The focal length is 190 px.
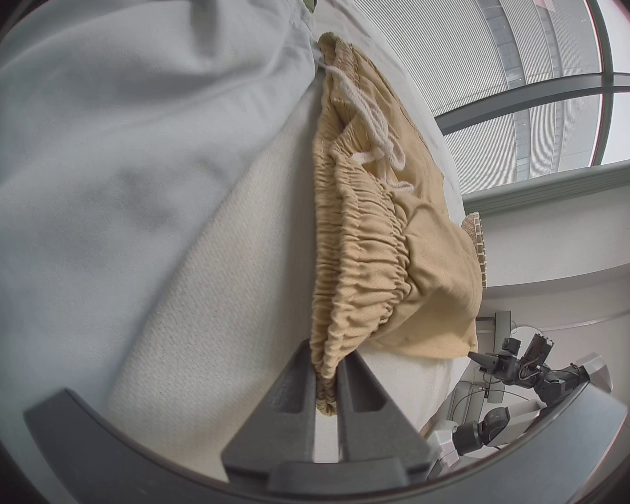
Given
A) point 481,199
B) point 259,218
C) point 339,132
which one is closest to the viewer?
point 259,218

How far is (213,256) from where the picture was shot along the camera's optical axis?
0.072m

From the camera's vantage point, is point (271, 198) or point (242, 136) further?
point (271, 198)

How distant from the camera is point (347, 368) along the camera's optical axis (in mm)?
67

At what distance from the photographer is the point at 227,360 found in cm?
7.0

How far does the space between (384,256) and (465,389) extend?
2.739 meters

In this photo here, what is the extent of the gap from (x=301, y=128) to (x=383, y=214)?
83mm

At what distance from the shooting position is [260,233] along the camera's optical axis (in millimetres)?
87

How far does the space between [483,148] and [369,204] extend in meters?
1.747

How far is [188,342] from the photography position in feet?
0.201

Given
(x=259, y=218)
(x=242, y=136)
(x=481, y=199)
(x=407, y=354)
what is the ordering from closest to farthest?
(x=242, y=136) → (x=259, y=218) → (x=407, y=354) → (x=481, y=199)

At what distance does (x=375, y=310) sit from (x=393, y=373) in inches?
5.84

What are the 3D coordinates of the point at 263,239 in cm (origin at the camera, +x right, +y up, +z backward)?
(-2.5, 0.6, -8.8)

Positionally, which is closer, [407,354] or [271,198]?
[271,198]

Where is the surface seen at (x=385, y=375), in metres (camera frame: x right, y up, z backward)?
(0.065, -0.117, -0.152)

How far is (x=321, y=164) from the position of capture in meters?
0.091

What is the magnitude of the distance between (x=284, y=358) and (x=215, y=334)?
0.038 meters

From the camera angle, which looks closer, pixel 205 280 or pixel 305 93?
pixel 205 280

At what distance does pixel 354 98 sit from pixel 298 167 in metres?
0.063

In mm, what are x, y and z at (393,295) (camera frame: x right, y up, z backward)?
(33, -19, -76)

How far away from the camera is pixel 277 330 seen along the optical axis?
3.45 inches

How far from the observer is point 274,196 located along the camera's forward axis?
0.308 ft

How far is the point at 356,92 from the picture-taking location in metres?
0.105
